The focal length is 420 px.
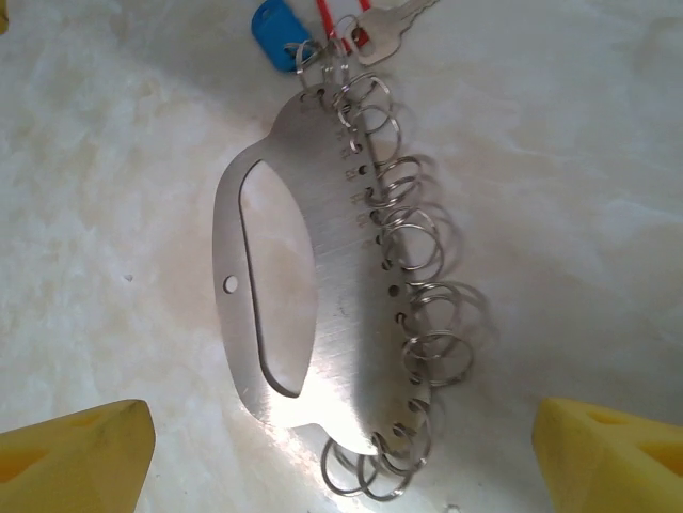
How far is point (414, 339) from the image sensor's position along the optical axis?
14.5cm

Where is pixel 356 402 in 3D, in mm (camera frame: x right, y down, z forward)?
(5, 50, 148)

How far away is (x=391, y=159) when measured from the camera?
16.5cm

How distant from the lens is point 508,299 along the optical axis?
136 mm

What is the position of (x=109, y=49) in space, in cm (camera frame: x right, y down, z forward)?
(-14.8, -13.4, 26.4)

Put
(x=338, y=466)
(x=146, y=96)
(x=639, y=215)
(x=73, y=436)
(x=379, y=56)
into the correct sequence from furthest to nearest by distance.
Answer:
(x=146, y=96), (x=379, y=56), (x=338, y=466), (x=639, y=215), (x=73, y=436)

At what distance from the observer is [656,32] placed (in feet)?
0.445

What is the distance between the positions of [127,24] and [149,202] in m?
0.132

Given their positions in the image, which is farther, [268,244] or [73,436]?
[268,244]

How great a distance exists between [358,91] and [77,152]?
0.184 m

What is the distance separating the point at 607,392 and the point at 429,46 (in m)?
0.141

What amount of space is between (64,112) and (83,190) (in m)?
0.068

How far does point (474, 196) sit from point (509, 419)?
0.075 meters

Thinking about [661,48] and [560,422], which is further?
[661,48]

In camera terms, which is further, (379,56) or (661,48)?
(379,56)

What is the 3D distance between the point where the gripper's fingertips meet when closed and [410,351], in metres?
0.056

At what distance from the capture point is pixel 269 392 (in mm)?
164

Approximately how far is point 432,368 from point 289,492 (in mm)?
70

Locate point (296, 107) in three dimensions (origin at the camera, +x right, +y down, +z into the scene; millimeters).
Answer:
(-21, -70, 190)

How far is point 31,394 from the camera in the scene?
22.1cm

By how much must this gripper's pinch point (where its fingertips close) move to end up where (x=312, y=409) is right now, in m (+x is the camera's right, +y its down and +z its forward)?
(-0.011, 0.019, 0.061)

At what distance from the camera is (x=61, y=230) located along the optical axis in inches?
9.54

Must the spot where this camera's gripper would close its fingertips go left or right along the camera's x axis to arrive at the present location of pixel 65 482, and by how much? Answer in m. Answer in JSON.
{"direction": "left", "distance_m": 0.045}

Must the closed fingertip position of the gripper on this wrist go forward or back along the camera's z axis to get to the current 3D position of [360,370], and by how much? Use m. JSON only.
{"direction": "forward", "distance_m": 0.057}

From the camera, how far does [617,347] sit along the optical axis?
0.398ft

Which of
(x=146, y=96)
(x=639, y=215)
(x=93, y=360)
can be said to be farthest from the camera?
(x=146, y=96)

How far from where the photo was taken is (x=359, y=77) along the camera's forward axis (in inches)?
7.05
